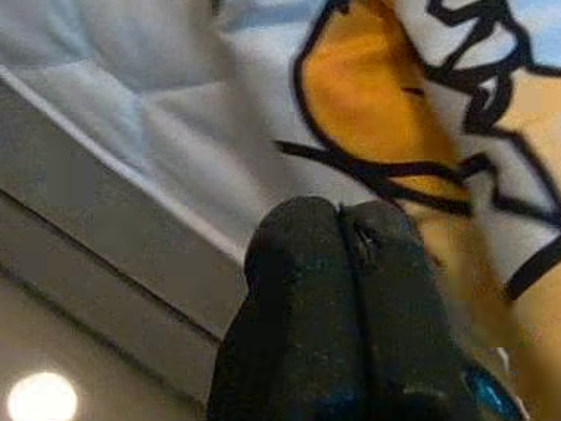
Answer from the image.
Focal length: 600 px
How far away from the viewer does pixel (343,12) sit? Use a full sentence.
In camera coordinates, pixel (343,12) has a depth of 24.1 cm.
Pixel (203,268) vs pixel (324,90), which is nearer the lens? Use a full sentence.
When pixel (203,268) and pixel (324,90) are compared by distance to the camera, the closer is pixel (324,90).
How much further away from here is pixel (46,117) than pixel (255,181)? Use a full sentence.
Seen from the camera, pixel (46,117) lies further off than pixel (255,181) by about 6.5 cm.
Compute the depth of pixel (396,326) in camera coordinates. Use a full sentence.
The scene depth at pixel (396,326) is 6.6 cm.
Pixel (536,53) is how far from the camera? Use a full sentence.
The camera is separated from pixel (536,53) by 20.1 cm.
